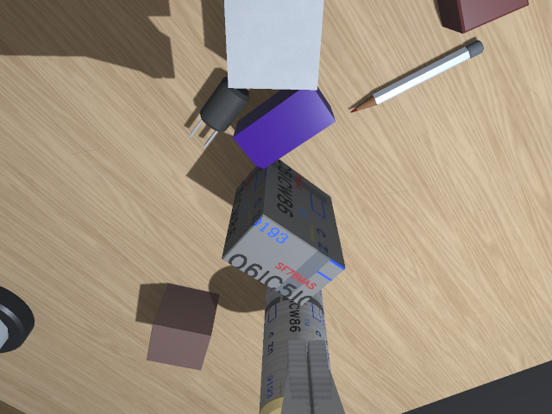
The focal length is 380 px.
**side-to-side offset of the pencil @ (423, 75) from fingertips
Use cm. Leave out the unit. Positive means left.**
-9.0

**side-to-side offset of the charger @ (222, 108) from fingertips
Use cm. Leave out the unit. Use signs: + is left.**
+4.5

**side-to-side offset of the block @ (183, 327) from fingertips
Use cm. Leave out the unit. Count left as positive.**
+9.1

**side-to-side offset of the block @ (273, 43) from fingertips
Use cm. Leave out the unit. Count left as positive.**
+1.1

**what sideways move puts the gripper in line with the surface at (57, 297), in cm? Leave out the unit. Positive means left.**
+23.2

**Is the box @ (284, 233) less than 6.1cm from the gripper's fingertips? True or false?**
false

